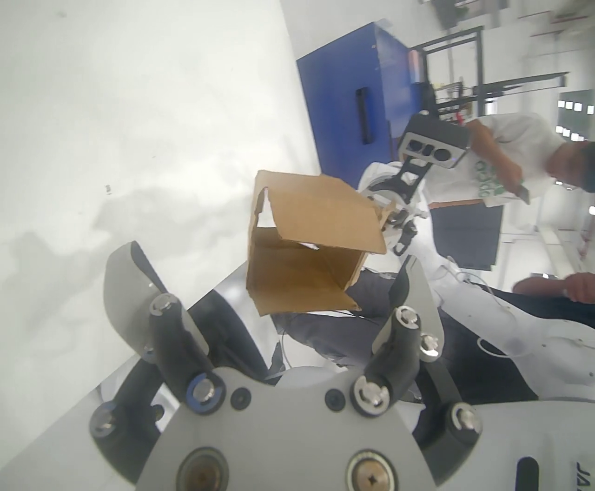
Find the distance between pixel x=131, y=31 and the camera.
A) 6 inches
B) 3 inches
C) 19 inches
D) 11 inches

D) 11 inches

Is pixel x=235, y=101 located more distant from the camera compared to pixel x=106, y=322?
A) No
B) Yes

B) Yes

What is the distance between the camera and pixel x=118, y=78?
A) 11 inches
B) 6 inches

A) 11 inches

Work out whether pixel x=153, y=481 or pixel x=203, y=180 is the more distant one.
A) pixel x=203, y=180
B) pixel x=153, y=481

A) pixel x=203, y=180

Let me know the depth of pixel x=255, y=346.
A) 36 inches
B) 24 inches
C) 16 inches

A) 36 inches

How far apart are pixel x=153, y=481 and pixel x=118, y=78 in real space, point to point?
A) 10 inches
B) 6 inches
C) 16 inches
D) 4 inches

C) 16 inches

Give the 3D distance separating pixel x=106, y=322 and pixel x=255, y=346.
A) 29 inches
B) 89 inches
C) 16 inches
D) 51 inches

A) 29 inches

